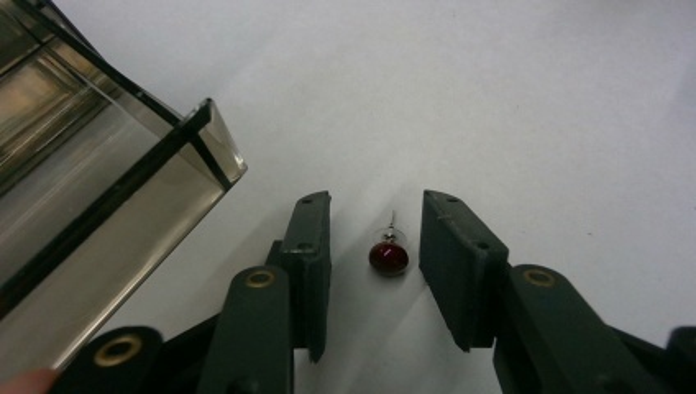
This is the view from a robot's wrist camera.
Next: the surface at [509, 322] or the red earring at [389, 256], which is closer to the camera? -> surface at [509, 322]
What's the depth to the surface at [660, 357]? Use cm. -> 5.3
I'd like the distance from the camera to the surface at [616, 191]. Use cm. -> 11.9
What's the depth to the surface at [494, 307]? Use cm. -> 6.7
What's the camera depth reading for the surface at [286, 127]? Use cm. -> 12.7
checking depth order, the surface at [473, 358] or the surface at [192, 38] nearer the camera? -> surface at [473, 358]
